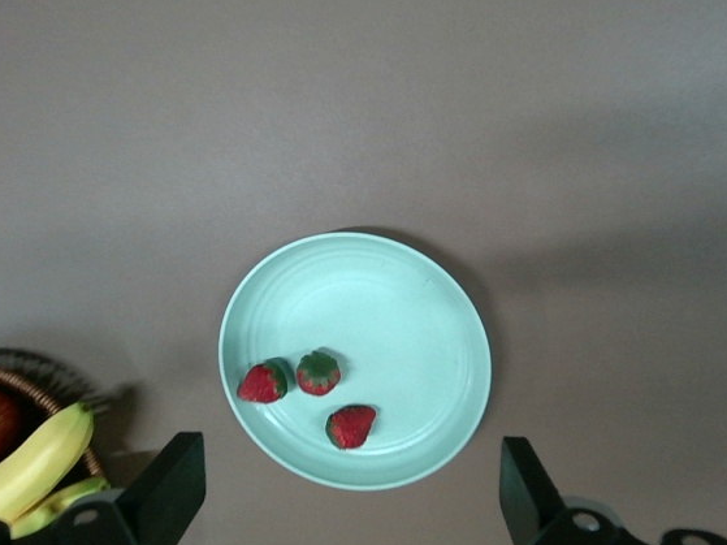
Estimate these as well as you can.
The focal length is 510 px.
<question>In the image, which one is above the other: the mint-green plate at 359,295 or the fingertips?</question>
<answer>The mint-green plate at 359,295.</answer>
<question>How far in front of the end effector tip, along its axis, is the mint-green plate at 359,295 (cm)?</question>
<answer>~21.1 cm.</answer>
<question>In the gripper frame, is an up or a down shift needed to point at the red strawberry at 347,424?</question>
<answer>Down.</answer>
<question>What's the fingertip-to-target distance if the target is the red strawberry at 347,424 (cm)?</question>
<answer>~21.4 cm.</answer>
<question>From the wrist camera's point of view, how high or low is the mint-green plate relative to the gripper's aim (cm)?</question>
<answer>Up: 2.8 cm.</answer>
